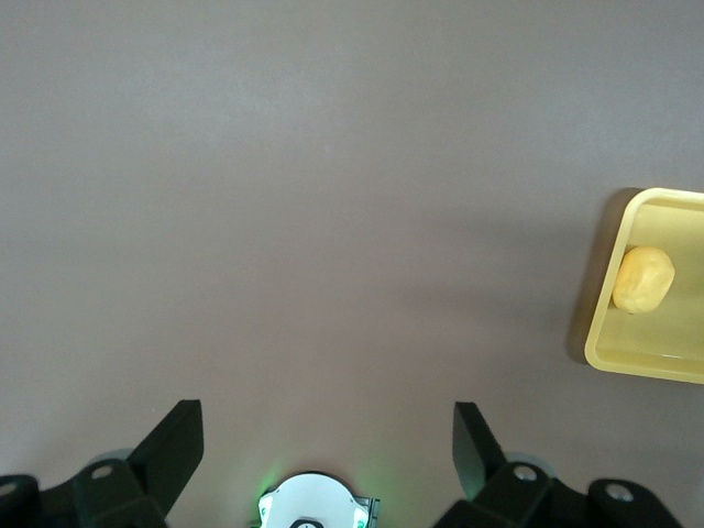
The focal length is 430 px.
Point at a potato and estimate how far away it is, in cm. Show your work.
Position in the image: (642, 278)
Endpoints: (633, 313), (655, 247)
Size in the image = √((655 - 633)² + (313 - 247)²) = 70 px
True size ≈ 9.0 cm
Distance = focal length × true size / size in the image = 430 × 9.0 / 70 = 55.3 cm
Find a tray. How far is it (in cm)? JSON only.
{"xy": [649, 365], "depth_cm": 60.4}
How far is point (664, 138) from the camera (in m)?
0.537
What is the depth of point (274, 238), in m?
0.609
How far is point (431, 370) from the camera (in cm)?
64.1
